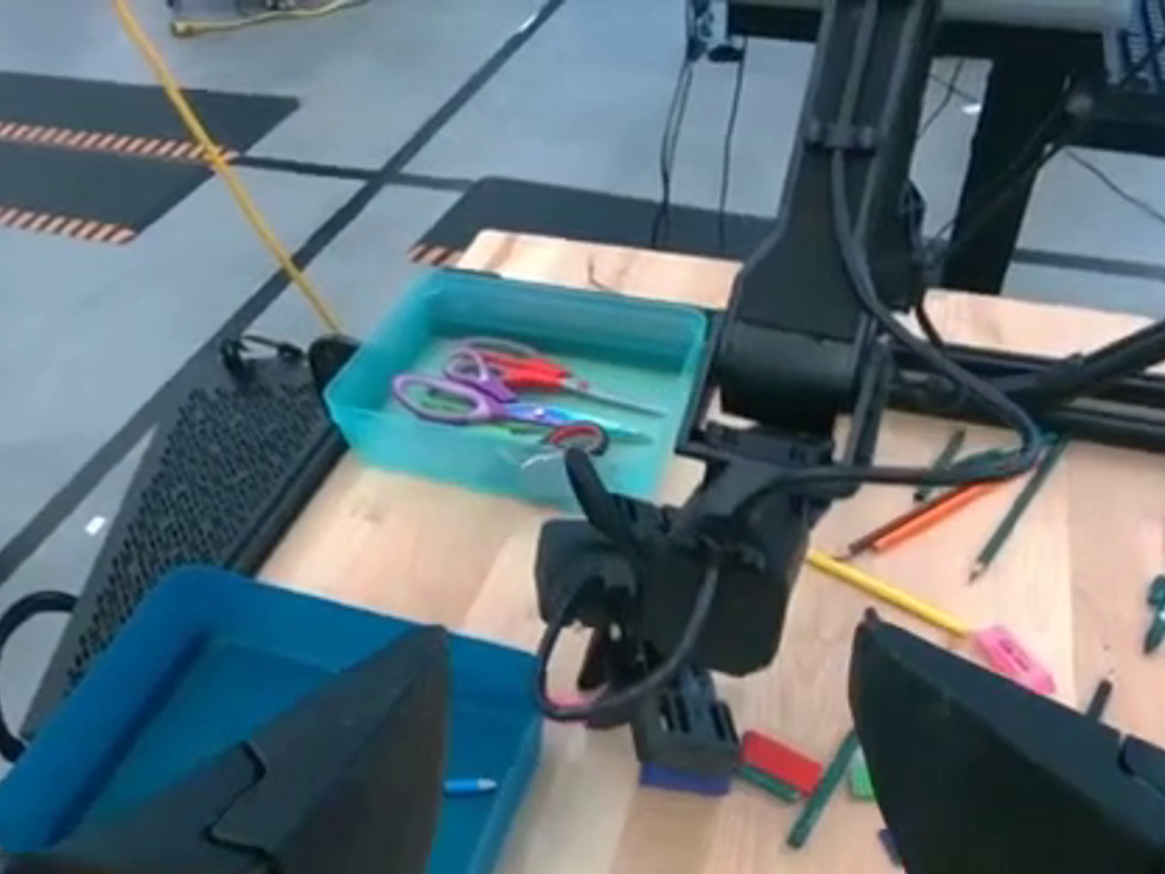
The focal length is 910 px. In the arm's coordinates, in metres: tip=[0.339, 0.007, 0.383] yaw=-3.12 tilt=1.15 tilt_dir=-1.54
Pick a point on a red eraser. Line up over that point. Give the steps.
Red eraser: at (768, 754)
Going straight down, the gripper lands: below the image
Error right in the image ≈ 0.092 m
Error up in the image ≈ 0.213 m
Image right, in the arm's axes = (cos(yaw), sin(yaw)) = (cos(-3.12), sin(-3.12)) = (-1.000, -0.022)
Image up, in the arm's axes = (-sin(yaw), cos(yaw)) = (0.022, -1.000)
Move = error right × image right + error up × image up = 0.092 × (-1.000, -0.022) + 0.213 × (0.022, -1.000) = (-0.087, -0.215) m
Goal = tip + move = (0.339, 0.007) + (-0.087, -0.215) = (0.252, -0.208) m
Length of the move = √((-0.087)² + (-0.215)²) = 0.232 m
Lined up already (within 0.02 m)? 0.232 ≥ 0.02, so no
